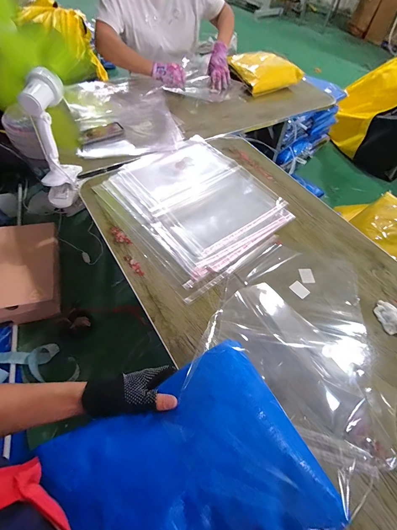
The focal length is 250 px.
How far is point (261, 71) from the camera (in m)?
1.10
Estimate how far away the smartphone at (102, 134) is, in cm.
86.4
